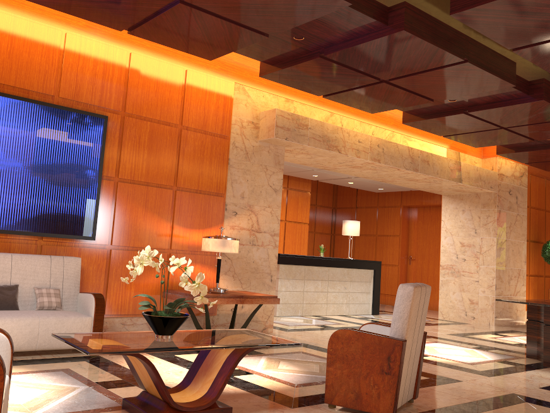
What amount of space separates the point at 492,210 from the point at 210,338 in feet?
30.7

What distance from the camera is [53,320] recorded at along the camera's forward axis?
536 cm

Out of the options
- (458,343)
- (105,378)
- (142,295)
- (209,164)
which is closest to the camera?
(142,295)

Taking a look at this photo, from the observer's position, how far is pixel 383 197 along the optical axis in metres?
15.7

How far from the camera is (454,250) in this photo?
1238 centimetres

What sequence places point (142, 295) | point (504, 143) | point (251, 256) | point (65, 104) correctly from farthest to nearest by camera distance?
point (504, 143) → point (251, 256) → point (65, 104) → point (142, 295)

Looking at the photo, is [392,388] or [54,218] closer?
[392,388]

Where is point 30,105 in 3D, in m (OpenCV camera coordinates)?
(-2.62, -1.09, 5.91)

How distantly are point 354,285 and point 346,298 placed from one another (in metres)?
0.35

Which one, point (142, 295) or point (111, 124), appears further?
point (111, 124)

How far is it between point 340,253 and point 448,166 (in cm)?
657

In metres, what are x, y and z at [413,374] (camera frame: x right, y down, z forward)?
(1.07, 1.30, 4.40)

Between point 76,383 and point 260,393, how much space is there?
1.45 metres

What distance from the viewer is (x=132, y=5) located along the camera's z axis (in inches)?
199

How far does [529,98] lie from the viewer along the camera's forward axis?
7242 millimetres

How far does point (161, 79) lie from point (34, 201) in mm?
2204

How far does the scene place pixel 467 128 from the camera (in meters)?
8.78

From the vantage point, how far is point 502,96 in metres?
7.38

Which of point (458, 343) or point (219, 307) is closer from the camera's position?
point (219, 307)

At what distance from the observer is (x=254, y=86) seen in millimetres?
8020

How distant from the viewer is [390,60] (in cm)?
604

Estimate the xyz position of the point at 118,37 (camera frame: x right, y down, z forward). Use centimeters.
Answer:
(-189, -204, 667)

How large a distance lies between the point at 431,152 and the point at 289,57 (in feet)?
17.6
